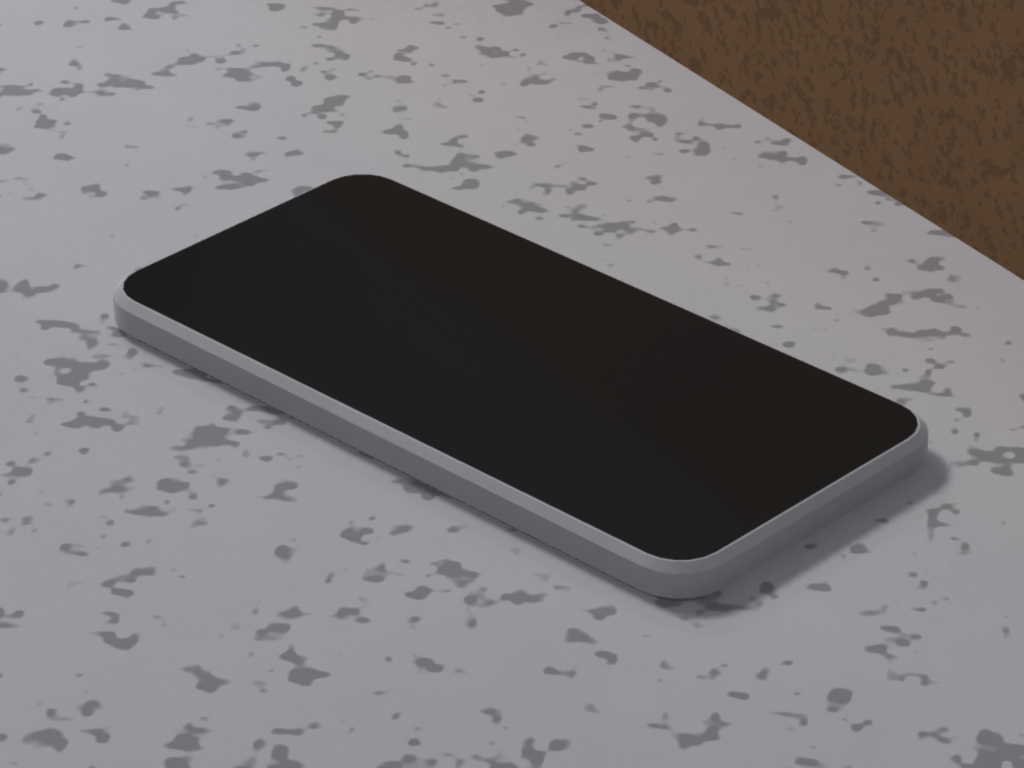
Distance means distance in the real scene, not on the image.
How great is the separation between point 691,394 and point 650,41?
0.167 m

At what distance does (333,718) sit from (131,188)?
197 mm

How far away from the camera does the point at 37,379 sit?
0.777 metres

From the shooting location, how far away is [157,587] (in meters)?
0.715

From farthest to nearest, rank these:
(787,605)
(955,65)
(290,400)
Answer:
(955,65), (290,400), (787,605)

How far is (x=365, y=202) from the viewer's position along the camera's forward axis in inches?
32.35

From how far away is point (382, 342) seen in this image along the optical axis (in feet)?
2.535

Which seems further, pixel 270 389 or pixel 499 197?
pixel 499 197

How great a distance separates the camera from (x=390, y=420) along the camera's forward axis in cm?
74.8

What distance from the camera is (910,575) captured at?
2.355 ft

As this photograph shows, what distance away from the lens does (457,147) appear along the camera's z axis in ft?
2.825

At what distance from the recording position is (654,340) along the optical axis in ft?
2.537

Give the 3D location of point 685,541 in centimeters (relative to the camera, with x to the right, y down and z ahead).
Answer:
(3.0, 2.7, 71.2)

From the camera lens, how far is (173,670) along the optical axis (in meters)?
0.692

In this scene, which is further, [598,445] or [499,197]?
[499,197]

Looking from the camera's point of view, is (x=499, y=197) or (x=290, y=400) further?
(x=499, y=197)

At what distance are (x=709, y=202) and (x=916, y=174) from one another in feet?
0.139

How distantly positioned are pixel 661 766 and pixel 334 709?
56mm

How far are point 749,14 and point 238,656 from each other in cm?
23.2

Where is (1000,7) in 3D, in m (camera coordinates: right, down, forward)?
(0.094, -0.072, 0.793)

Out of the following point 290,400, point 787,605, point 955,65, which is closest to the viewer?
point 787,605

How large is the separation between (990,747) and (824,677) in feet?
0.108

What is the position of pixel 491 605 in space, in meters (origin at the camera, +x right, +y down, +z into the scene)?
(-0.004, 0.038, 0.710)
